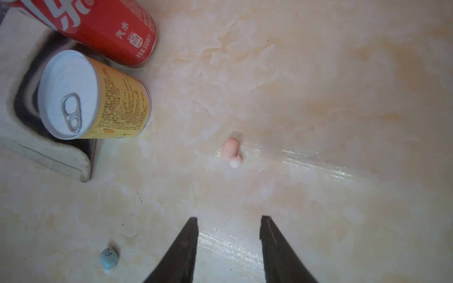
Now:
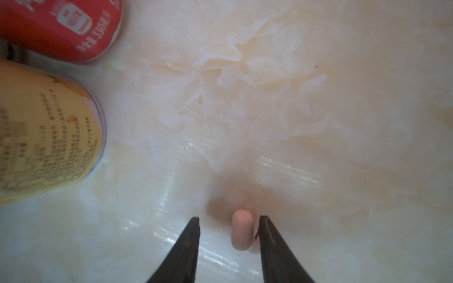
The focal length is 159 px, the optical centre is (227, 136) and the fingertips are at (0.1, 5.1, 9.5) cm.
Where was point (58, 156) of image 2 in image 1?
[131, 109]
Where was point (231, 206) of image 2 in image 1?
[224, 136]
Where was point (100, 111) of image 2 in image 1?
[147, 91]
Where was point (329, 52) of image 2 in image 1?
[274, 29]
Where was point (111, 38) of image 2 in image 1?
[151, 49]
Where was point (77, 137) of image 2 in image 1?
[138, 101]
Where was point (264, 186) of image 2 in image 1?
[243, 120]
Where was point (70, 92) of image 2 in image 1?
[133, 80]
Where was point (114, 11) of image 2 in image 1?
[152, 34]
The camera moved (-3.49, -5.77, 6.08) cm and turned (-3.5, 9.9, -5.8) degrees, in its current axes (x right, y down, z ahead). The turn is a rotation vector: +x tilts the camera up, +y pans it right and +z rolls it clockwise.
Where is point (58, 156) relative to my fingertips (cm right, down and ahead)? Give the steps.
Match in image 1: (131, 109)
Lens distortion: small
Corrected for the turn = (131, 109) rotated by (3.5, -9.9, 5.8) degrees = (91, 82)
Parallax in y = 82 − 156 = -74 px
Pixels from centre = 82 − 136 = -54 px
Depth = (focal length × move down − pixels from centre × move ahead) / parallax = (159 × (-5.77) − (-54) × 6.08) / (-74) = (-917.43 − (-328.32)) / (-74) = -589.11 / (-74) = 8.0 cm
Right of the camera = (x − centre x) × depth / focal length = (58 − 227) × 8.0 / 159 = -8.5 cm
Down from the camera = (y − centre y) × depth / focal length = (156 − 136) × 8.0 / 159 = 1.0 cm
From the fingertips = (right, down, depth) − fingertips = (-8.5, 1.0, 8.0) − (0.1, 5.1, 9.5) = (-8.6, -4.1, -1.5) cm
Between the fingers? no
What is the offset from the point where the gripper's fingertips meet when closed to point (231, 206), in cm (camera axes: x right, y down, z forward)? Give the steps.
Match in image 1: (224, 136)
Lens distortion: small
Corrected for the turn = (224, 136) rotated by (3.5, -9.9, 5.8) degrees = (197, 124)
Parallax in y = 124 − 206 = -82 px
Pixels from centre = 124 − 136 = -12 px
Depth = (focal length × move down − pixels from centre × move ahead) / parallax = (159 × (-5.77) − (-12) × 6.08) / (-82) = (-917.43 − (-72.96)) / (-82) = -844.47 / (-82) = 10.3 cm
Right of the camera ≈ 0.3 cm
Down from the camera ≈ 4.2 cm
From the fingertips = (right, down, depth) − fingertips = (0.3, 4.2, 10.3) − (0.1, 5.1, 9.5) = (0.2, -0.9, 0.8) cm
Between the fingers? maybe
